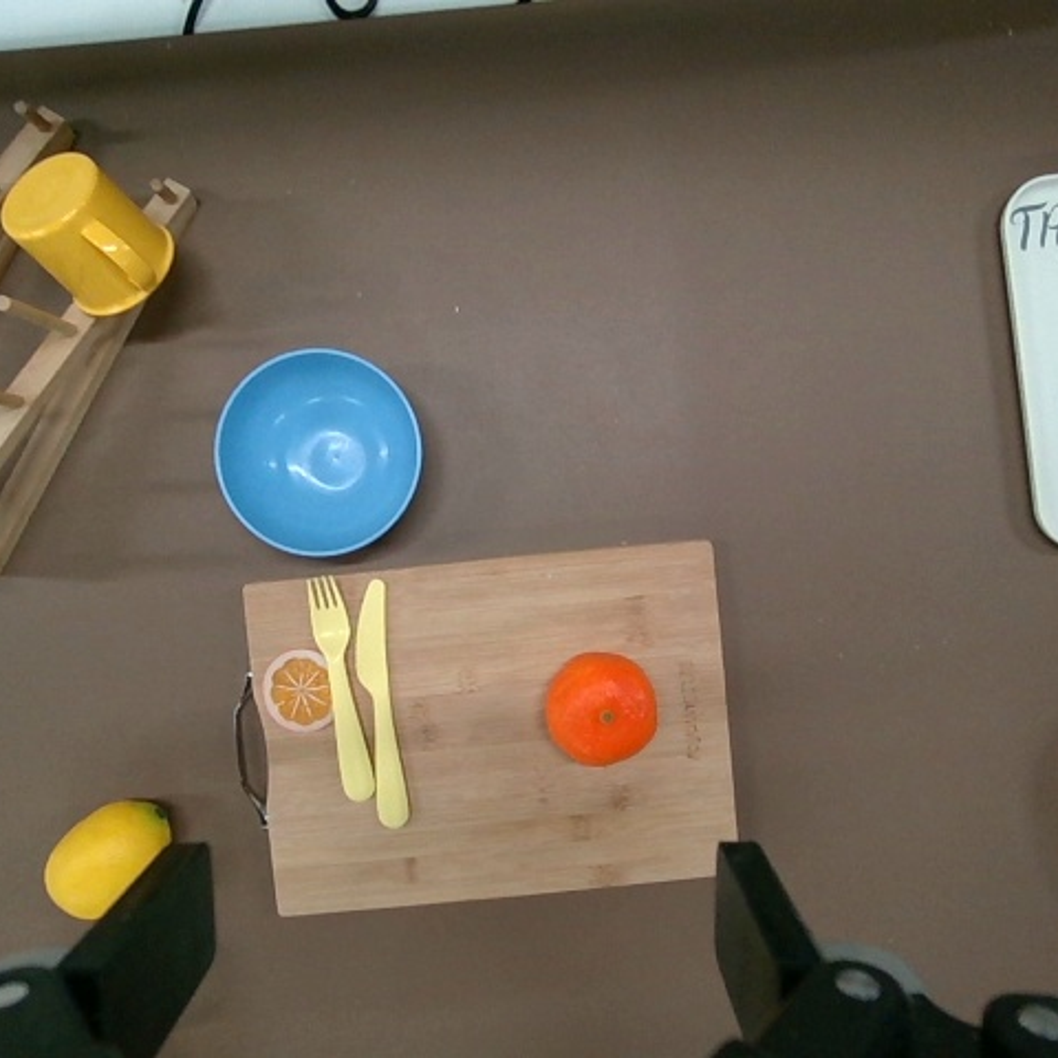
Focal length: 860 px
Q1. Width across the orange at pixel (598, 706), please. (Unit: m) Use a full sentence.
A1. The true width of the orange at pixel (598, 706) is 0.071 m.

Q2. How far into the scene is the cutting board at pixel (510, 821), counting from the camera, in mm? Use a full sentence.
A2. The cutting board at pixel (510, 821) appears at a camera distance of 599 mm.

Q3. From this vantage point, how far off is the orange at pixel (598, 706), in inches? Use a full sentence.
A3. The estimated depth of the orange at pixel (598, 706) from the camera is 21.3 in.

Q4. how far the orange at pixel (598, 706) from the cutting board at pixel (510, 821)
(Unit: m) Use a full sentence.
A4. Taking depth into account, the orange at pixel (598, 706) and the cutting board at pixel (510, 821) are 0.123 m apart.

